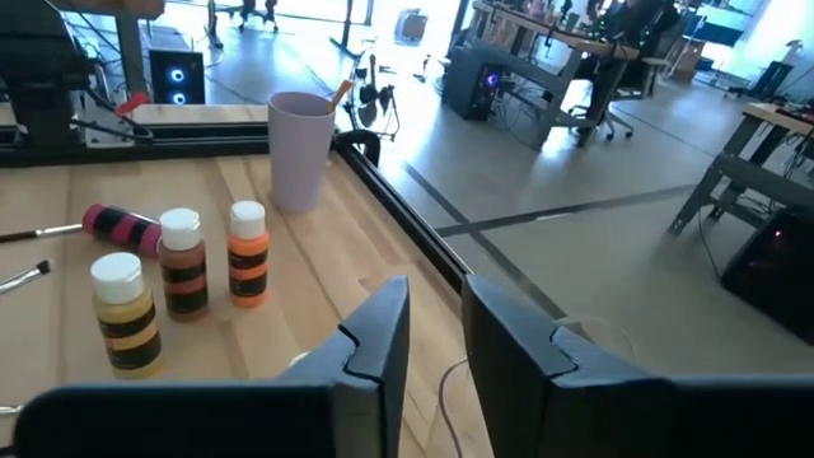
**How far is the fingertip position from the white cap at pixel x=117, y=267?**
24.6 cm

**How far is the fingertip position from the orange bottle?**
27.0 cm

